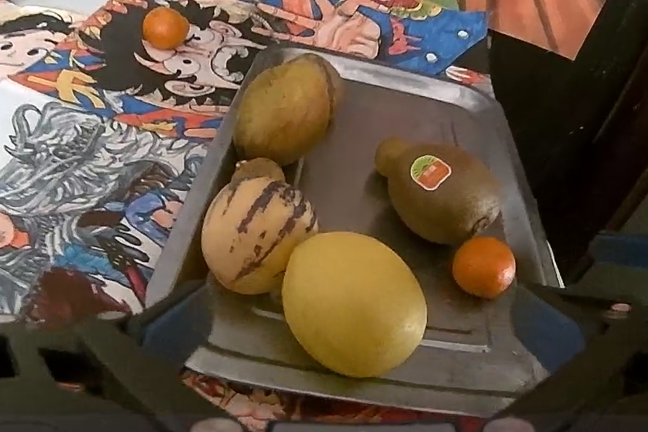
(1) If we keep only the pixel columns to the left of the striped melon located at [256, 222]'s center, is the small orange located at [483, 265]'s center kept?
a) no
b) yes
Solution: a)
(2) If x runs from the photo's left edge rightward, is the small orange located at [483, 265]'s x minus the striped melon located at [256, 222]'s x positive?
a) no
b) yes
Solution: b)
